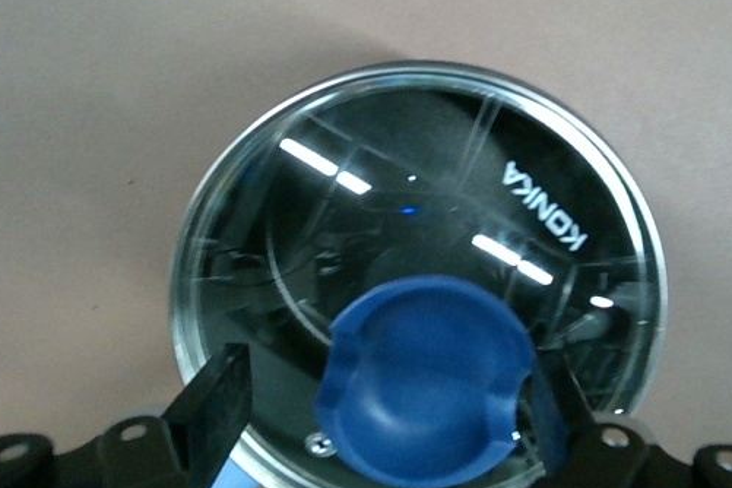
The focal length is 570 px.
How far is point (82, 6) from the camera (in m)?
0.256
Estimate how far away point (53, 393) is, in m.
0.287
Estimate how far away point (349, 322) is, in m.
0.150
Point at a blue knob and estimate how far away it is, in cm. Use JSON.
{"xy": [425, 380], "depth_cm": 15.6}
